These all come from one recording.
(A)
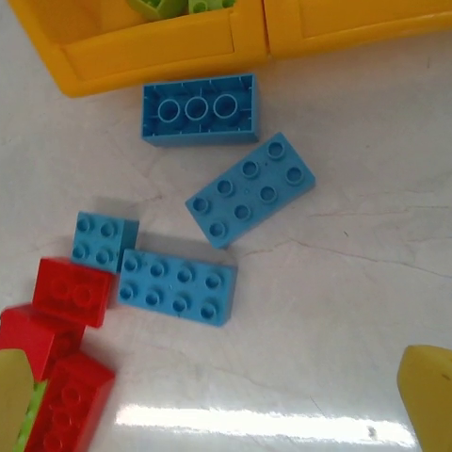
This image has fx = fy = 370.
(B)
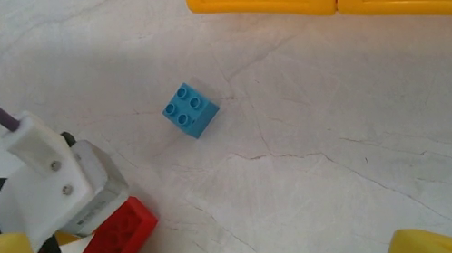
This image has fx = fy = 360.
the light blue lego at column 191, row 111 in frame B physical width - 0.037m
